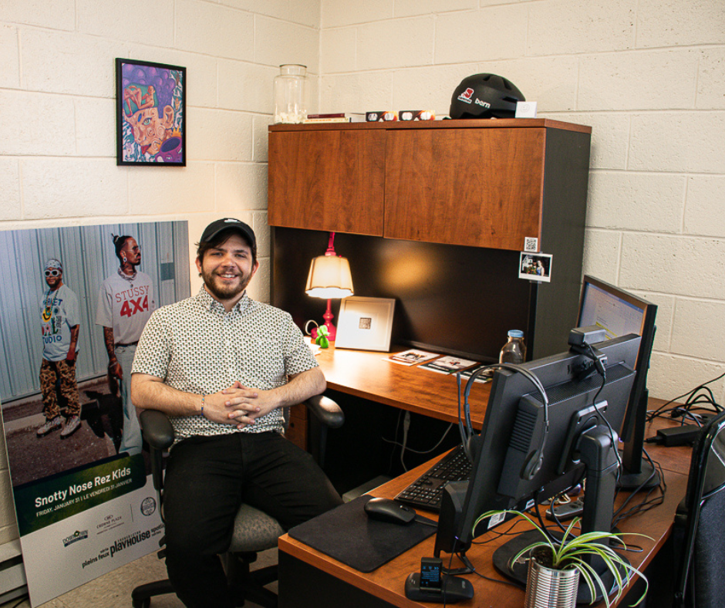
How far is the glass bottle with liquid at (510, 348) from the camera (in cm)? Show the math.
Endpoints: (512, 329), (512, 364)
True size ≈ 13.1 cm
Size in the image = 364 − 329 = 35 px
Focal length ≈ 650 px
Distance from the camera = focal length × true size ÷ size in the image = 650 × 13.1 ÷ 35 = 243.3 cm
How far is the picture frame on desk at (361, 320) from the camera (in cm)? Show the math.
Endpoints: (337, 321), (392, 326)
True size ≈ 25.0 cm
Size in the image = √((392 − 337)² + (326 − 321)²) = 55 px
Distance from the camera = focal length × true size ÷ size in the image = 650 × 25.0 ÷ 55 = 295.5 cm
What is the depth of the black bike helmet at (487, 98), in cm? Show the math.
Endpoints: (451, 98), (525, 98)
True size ≈ 26.2 cm
Size in the image = 525 − 451 = 74 px
Distance from the camera = focal length × true size ÷ size in the image = 650 × 26.2 ÷ 74 = 230.1 cm
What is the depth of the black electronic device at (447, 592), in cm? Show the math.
Endpoints: (404, 585), (473, 592)
True size ≈ 13.0 cm
Size in the image = √((473 − 404)² + (592 − 585)²) = 69 px
Distance from the camera = focal length × true size ÷ size in the image = 650 × 13.0 ÷ 69 = 122.5 cm
